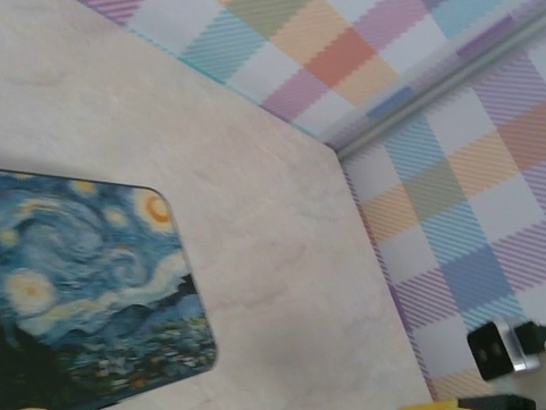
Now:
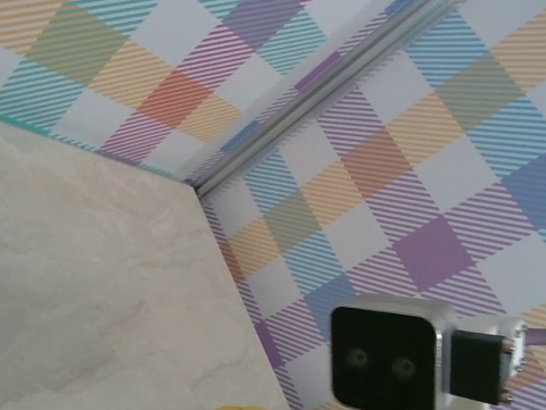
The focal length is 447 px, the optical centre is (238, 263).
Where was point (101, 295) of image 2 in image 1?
[273, 234]
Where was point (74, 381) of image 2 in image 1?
[260, 303]
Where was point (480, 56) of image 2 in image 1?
out of view
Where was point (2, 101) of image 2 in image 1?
[195, 50]
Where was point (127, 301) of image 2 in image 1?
[293, 243]
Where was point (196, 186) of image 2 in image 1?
[336, 150]
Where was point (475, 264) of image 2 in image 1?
out of view
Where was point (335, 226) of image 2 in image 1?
[483, 197]
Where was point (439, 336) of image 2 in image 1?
moved
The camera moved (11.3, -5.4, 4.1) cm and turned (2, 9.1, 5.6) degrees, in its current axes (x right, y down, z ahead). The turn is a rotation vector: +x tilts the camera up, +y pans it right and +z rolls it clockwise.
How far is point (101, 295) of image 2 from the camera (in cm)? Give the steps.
In image 1: (273, 234)
Lens distortion: small
Without the rotation = (273, 234) rotated by (-2, -9.1, -5.6) degrees = (200, 250)
Parallax in x = 200 - 101 = 99 px
Pixels from centre = 200 - 238 = -38 px
Depth = (focal length * move right - pixels from centre * move ahead) / parallax = (447 * 11.3 - (-38) * 4.1) / 99 = (5051.1 - (-155.8)) / 99 = 5206.9 / 99 = 52.6 cm
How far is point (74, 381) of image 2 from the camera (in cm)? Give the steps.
In image 1: (260, 303)
Lens distortion: small
Without the rotation = (260, 303) rotated by (-2, -9.1, -5.6) degrees = (193, 320)
Parallax in x = 193 - 74 = 119 px
Pixels from centre = 193 - 238 = -45 px
Depth = (focal length * move right - pixels from centre * move ahead) / parallax = (447 * 11.3 - (-45) * 4.1) / 119 = (5051.1 - (-184.5)) / 119 = 5235.6 / 119 = 44.0 cm
